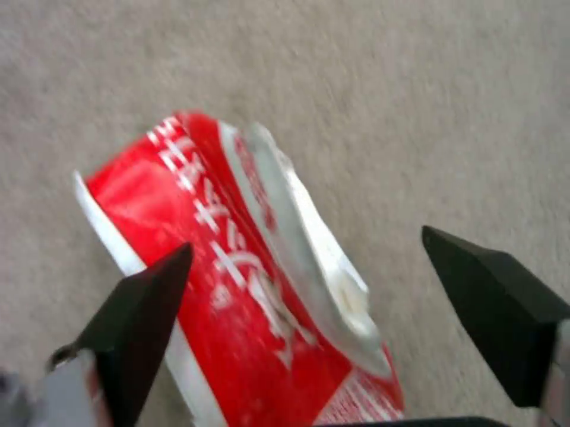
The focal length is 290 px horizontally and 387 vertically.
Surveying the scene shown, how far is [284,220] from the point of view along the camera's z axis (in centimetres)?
10.0

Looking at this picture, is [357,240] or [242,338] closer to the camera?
[242,338]

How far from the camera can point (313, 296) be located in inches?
3.92

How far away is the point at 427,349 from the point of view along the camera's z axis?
0.486 ft

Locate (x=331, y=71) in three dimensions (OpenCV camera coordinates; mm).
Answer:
(30, -70, 196)

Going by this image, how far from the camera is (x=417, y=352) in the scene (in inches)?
5.77

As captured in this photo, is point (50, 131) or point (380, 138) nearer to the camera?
point (50, 131)

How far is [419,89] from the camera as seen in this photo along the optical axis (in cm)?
20.7

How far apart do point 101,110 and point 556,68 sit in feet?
1.109

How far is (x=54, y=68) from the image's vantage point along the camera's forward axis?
0.159 m

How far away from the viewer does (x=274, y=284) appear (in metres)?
0.126

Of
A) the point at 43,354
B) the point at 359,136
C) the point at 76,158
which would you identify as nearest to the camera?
the point at 43,354

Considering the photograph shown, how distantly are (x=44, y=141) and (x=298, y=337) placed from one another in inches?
5.62

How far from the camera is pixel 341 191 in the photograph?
0.168 m

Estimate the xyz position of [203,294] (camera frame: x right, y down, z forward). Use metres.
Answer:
(-0.034, 0.026, 0.123)

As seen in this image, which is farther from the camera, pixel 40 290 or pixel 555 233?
pixel 555 233

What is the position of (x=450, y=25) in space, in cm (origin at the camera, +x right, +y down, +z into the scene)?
(13.3, -11.2, 23.7)

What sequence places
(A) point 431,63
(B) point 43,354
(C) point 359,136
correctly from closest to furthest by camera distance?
(B) point 43,354 → (C) point 359,136 → (A) point 431,63

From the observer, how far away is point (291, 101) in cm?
18.2

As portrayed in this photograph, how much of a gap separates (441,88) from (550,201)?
0.297 ft

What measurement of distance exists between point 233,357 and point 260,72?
128mm

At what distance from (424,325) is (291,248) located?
9.4 centimetres
